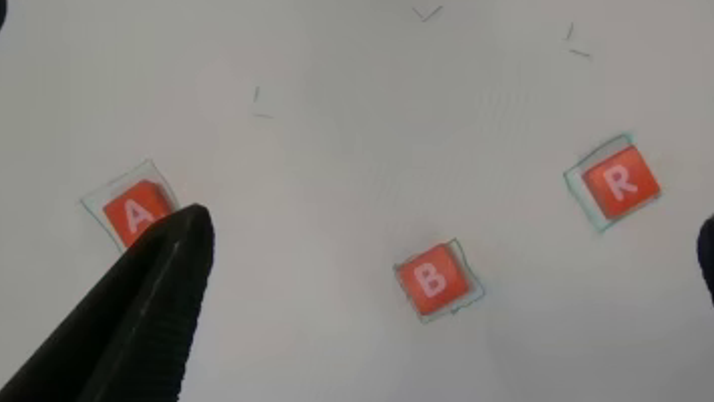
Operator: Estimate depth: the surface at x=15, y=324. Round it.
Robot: About 0.39 m.
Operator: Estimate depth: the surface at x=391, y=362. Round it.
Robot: About 0.36 m.
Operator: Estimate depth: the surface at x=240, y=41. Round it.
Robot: About 0.40 m.
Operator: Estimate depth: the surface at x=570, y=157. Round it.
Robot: About 0.36 m.
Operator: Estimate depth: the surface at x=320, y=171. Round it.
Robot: About 0.38 m.
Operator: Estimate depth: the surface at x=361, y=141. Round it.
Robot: About 0.38 m.
